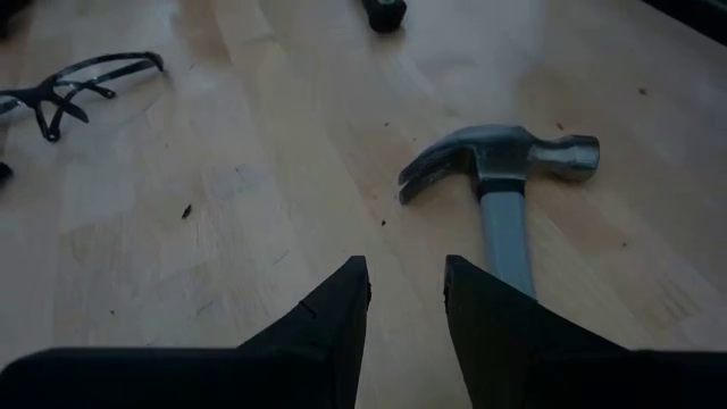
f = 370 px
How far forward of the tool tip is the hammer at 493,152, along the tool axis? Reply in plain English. 4.0 inches in the pointing direction.
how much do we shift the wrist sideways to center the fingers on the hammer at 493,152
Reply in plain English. 2.2 inches to the right or so.
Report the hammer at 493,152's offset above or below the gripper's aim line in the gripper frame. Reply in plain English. Nudge it 0.5 inches up.
